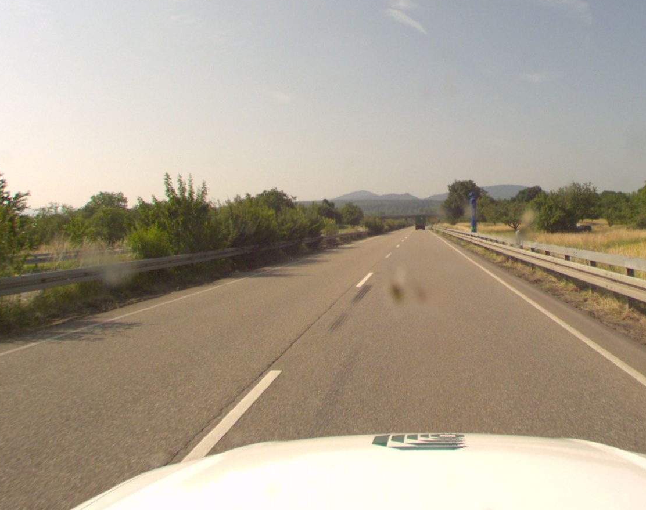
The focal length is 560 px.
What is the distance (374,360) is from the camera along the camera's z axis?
251 inches

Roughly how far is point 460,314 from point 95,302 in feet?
26.8

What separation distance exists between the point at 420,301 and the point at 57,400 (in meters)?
6.80

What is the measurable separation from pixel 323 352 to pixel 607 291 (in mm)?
6343

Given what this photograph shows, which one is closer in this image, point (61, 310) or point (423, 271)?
point (61, 310)

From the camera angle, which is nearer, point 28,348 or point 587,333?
point 587,333

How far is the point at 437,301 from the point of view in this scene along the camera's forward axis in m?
10.9

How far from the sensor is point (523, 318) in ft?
28.3

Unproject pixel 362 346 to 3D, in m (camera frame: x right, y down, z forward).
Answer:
(0.55, 1.13, 7.13)

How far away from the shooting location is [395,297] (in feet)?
38.7

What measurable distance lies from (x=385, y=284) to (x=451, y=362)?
8208 millimetres

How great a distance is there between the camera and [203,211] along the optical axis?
61.0ft

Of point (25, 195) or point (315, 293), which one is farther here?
point (25, 195)

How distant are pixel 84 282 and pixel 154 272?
2.90 m

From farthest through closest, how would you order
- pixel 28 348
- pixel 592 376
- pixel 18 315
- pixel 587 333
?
pixel 18 315
pixel 28 348
pixel 587 333
pixel 592 376

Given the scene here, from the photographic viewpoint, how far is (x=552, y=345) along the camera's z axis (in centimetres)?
667

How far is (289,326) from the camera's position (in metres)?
8.83

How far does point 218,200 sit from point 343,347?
54.2 ft

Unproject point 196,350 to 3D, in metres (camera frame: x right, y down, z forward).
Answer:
(-1.49, 1.15, 7.38)

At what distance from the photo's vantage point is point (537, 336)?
727 cm

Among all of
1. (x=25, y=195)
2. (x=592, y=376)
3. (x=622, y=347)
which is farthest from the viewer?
(x=25, y=195)

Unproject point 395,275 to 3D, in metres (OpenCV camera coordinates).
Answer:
(2.28, 0.60, 16.65)

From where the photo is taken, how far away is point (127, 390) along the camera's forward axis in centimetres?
571
